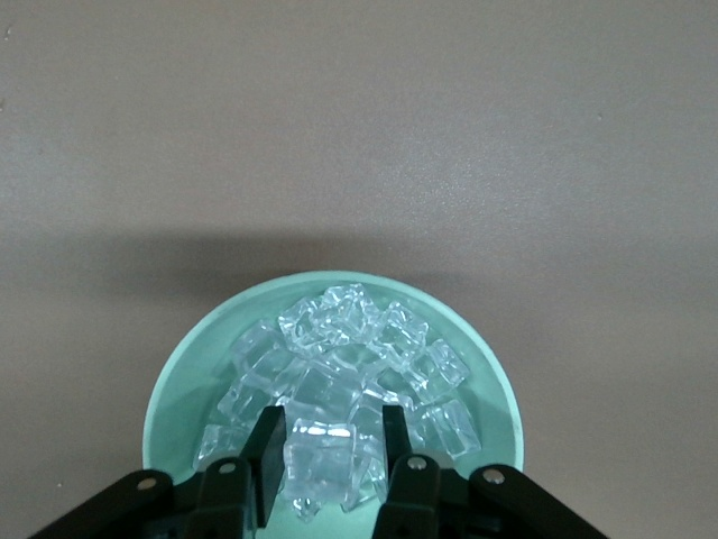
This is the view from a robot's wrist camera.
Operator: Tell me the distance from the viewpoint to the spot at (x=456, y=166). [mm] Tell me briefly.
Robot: Looks like 191 millimetres.
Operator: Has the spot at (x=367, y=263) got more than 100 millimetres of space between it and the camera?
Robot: yes
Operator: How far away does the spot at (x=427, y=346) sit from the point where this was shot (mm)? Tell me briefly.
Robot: Maybe 170 millimetres.
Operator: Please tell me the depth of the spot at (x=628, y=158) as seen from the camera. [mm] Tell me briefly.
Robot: Approximately 190 millimetres.
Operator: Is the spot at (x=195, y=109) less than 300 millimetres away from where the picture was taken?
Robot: yes
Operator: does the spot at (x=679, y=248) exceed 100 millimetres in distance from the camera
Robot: yes
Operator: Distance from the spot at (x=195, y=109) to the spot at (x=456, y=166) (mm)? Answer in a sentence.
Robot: It's about 117 millimetres.
